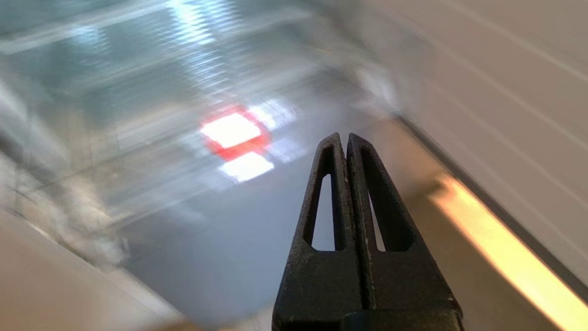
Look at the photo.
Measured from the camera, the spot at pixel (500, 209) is 36.9 cm away.
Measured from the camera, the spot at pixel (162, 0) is 50.0 cm away.
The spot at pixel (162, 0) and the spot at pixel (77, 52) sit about 14.3 cm from each other.
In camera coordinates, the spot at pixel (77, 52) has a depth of 51.0 cm.
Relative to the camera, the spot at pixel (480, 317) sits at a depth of 105.0 cm.
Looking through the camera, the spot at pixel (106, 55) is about 53.4 cm away.
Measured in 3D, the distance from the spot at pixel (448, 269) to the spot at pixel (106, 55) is 113.7 cm.
